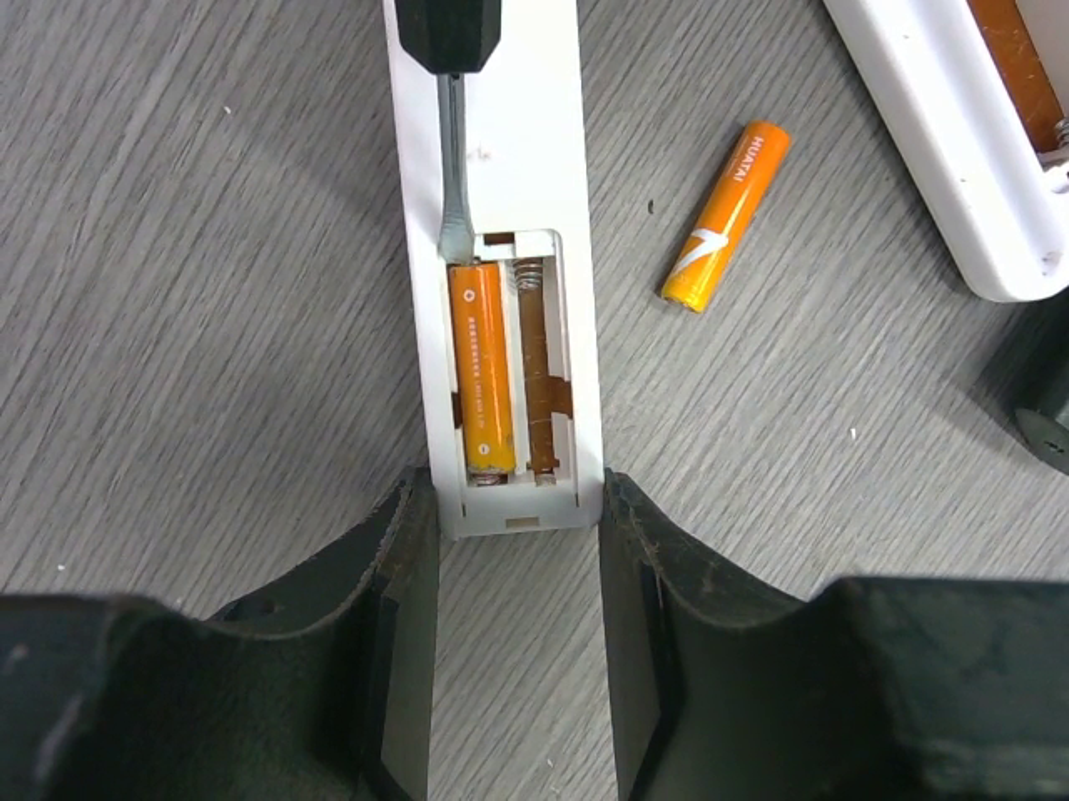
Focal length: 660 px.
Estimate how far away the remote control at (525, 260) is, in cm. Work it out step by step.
Actual size ≈ 3.5 cm
Opposite edges: (410, 269), (590, 256)
Size in pixels = sqrt((590 - 410)^2 + (269 - 256)^2) = 180 px
Depth = focal length * actual size / size in pixels = 660 * 3.5 / 180 = 12.8 cm
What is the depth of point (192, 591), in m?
0.15
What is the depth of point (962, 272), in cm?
15.5
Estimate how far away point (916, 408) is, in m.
0.17
